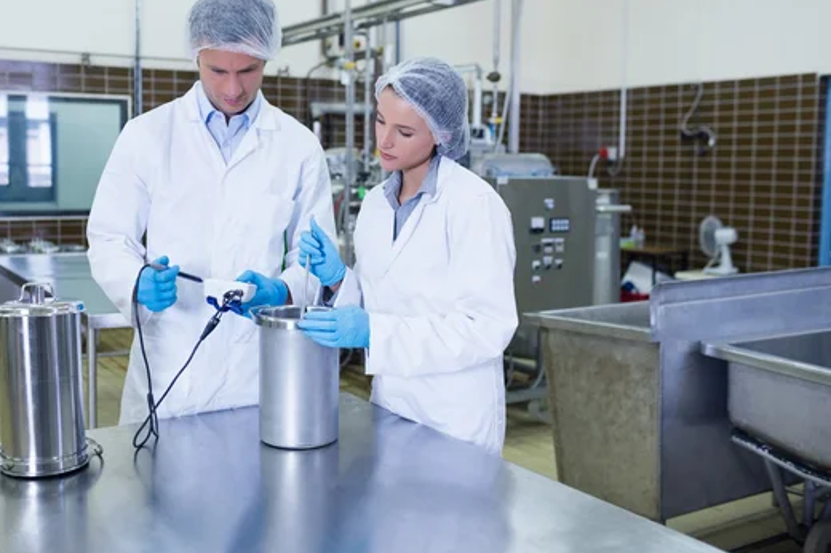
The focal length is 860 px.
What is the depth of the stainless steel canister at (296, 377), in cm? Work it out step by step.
Edges: (295, 306), (301, 449)
True size ≈ 23.1 cm
Size in pixels = √((301 − 295)² + (449 − 306)²) = 143 px
Depth = focal length × true size / size in pixels = 860 × 23.1 / 143 = 138.9 cm
